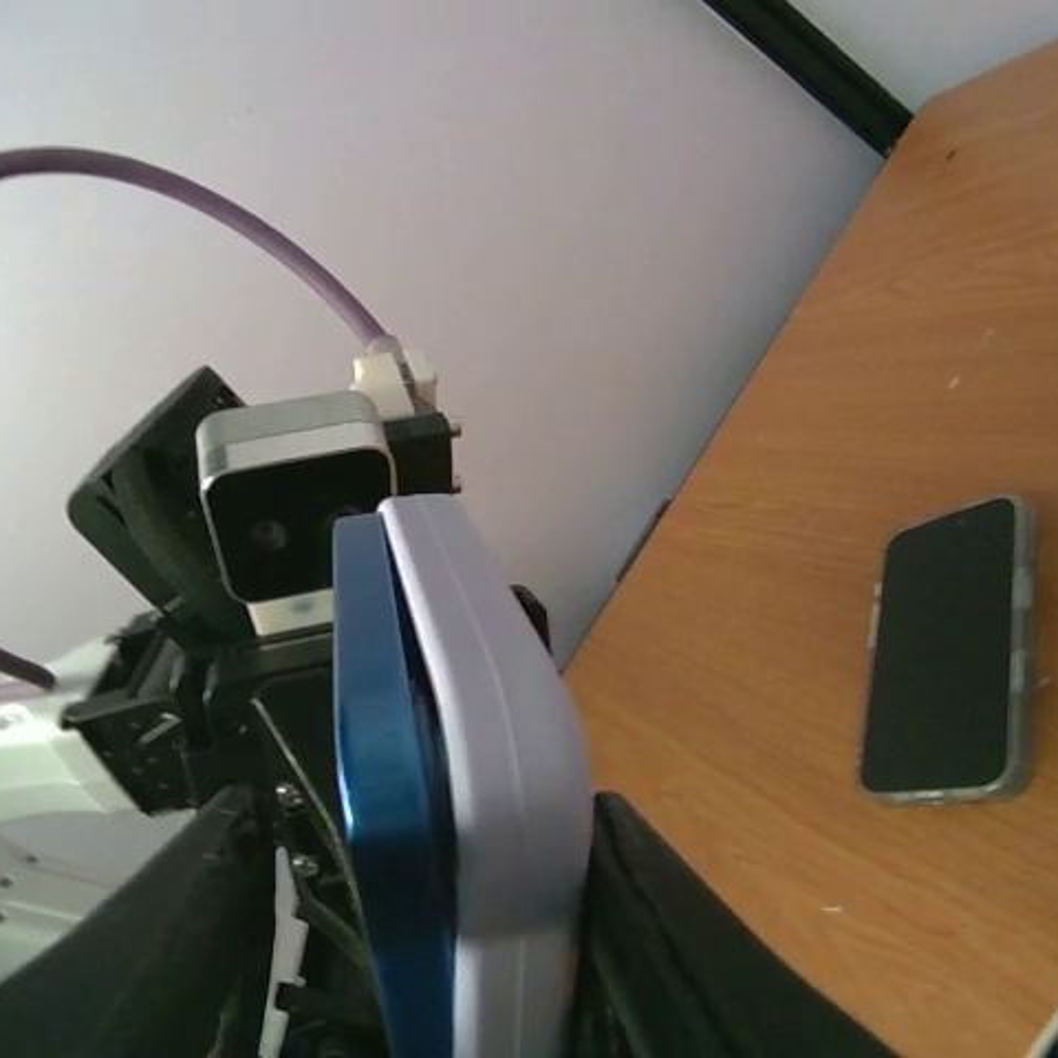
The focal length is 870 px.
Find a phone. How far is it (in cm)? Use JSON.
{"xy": [946, 737], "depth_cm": 36.2}
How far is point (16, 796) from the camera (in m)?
0.36
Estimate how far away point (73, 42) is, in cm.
66.1
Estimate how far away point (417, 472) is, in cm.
19.7
